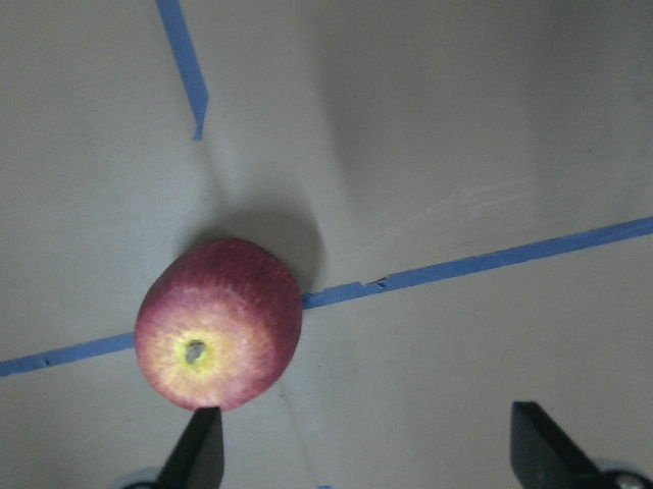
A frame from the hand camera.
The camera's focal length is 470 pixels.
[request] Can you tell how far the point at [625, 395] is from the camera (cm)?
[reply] 28.9
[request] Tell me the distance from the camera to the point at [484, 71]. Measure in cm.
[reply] 22.1
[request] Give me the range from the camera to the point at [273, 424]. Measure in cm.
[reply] 29.5
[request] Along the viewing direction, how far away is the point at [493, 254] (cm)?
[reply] 25.4
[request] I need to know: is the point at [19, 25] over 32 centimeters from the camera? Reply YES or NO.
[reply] NO
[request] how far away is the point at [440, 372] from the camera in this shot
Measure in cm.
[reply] 28.1
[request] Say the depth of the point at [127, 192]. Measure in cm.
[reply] 24.2
